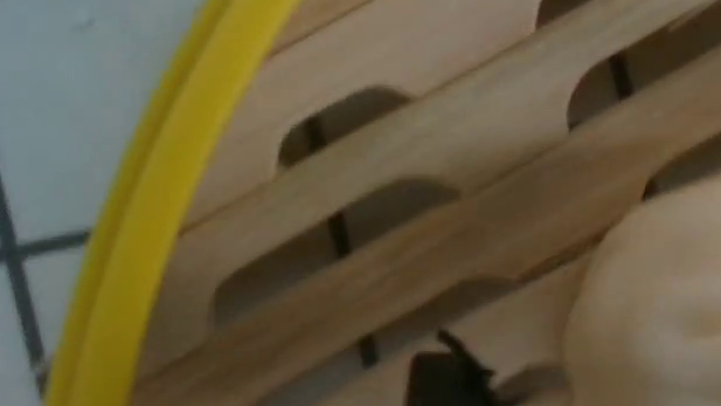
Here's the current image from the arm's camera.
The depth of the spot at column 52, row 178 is 14.7 centimeters.
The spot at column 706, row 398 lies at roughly 13.3 centimeters from the camera.
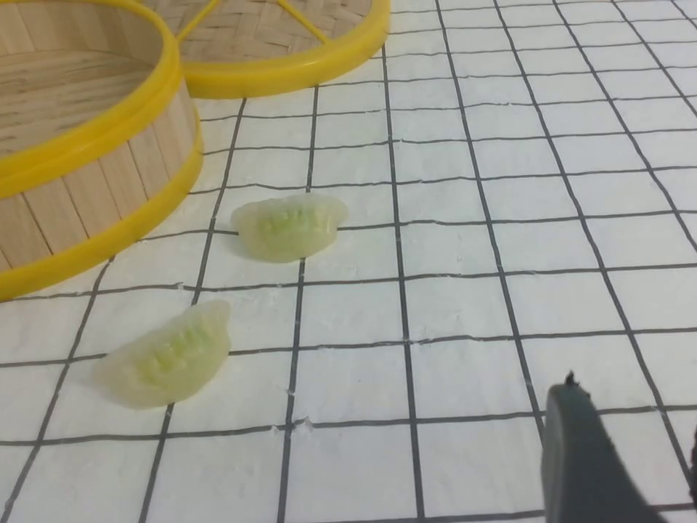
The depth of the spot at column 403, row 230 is 33.2 centimeters.
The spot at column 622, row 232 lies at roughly 31.5 centimeters from the camera.
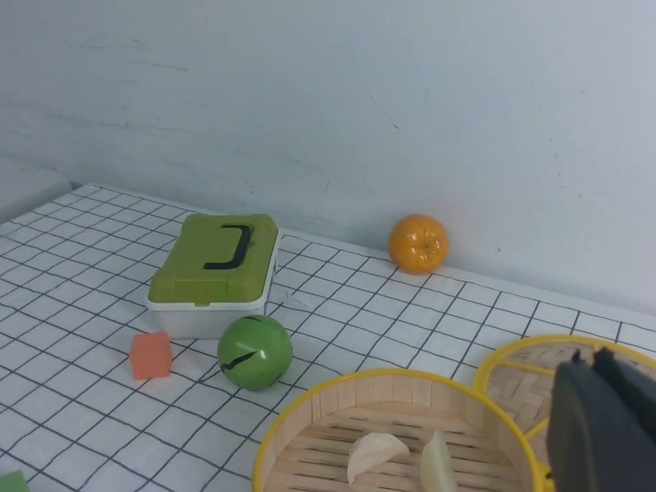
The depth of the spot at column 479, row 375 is 60.8 centimeters.
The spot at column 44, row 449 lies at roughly 59.2 centimeters from the camera.
